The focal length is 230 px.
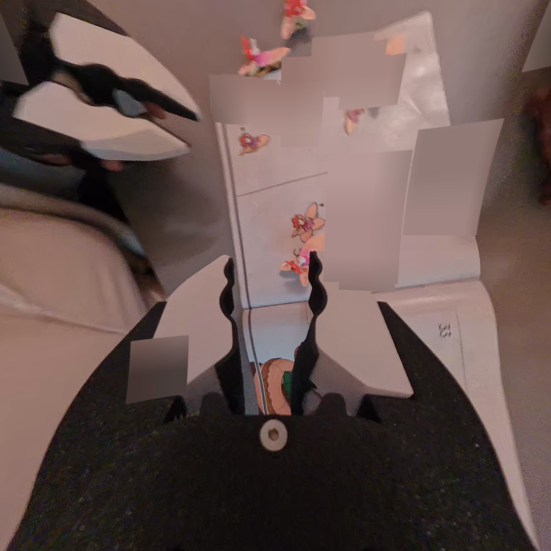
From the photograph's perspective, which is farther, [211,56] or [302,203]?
[211,56]

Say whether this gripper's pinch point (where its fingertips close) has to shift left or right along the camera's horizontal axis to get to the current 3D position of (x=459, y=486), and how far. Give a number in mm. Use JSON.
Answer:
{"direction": "right", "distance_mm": 38}

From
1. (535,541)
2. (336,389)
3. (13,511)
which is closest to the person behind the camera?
(336,389)

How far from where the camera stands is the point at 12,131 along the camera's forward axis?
0.429ft

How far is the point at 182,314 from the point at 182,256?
0.507 feet

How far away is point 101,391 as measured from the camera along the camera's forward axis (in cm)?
6.1

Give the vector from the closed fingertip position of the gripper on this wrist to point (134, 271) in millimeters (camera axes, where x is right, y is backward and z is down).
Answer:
(-148, -101, 7)

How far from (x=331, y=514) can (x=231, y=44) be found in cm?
31.2

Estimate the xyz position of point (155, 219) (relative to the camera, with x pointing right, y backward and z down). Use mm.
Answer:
(-121, -234, -57)

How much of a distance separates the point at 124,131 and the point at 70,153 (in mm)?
38

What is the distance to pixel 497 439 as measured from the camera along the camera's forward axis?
0.155 m

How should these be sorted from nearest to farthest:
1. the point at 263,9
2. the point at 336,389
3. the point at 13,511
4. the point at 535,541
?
the point at 336,389, the point at 13,511, the point at 535,541, the point at 263,9

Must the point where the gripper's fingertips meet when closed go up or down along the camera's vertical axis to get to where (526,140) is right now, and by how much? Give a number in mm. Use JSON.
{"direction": "up", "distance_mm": 79}

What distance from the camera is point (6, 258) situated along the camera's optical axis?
0.549 feet

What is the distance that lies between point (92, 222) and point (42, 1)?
15.8 centimetres

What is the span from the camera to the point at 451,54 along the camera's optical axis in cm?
16.6

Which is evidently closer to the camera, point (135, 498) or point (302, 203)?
point (135, 498)

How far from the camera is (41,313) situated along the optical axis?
6.44 inches

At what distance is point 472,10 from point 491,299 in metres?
0.203

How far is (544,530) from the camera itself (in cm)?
14.7

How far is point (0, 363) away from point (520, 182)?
349mm

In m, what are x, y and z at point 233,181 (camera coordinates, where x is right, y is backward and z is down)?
(-0.038, -0.211, -0.086)

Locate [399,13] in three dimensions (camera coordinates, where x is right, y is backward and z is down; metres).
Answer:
(0.094, -0.175, -0.199)

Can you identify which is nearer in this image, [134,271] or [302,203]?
[302,203]

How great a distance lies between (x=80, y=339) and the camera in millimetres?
175

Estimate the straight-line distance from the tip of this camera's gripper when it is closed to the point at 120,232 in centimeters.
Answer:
19.8

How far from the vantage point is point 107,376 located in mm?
64
